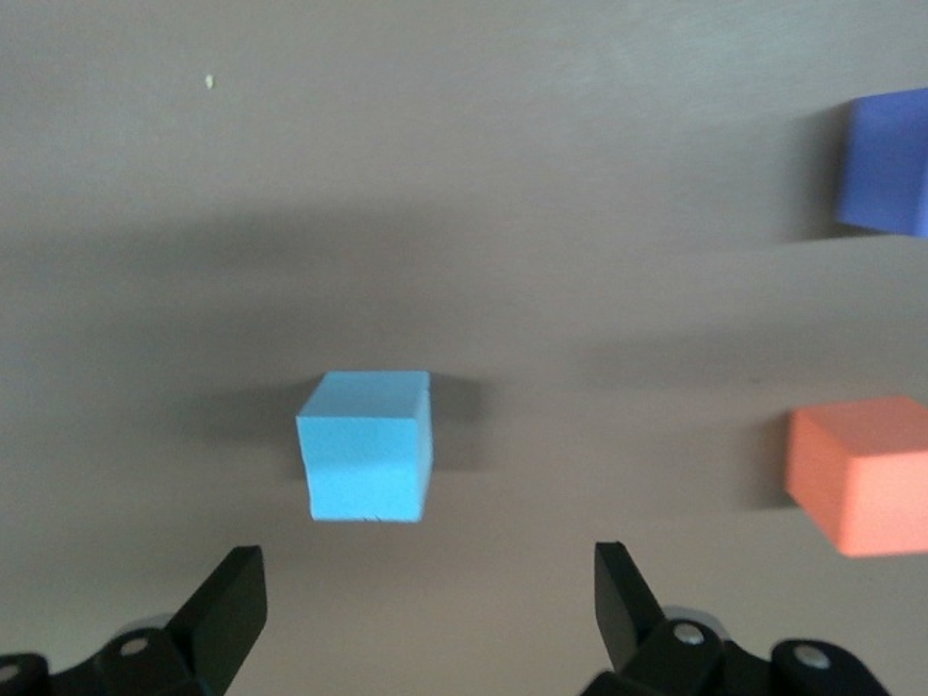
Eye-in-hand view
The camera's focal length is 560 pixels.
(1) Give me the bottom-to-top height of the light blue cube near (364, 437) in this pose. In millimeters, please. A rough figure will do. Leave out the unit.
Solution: 69
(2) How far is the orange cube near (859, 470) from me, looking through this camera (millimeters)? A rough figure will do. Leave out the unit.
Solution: 275
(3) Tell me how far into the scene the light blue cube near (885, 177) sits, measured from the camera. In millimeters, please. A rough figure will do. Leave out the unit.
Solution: 251
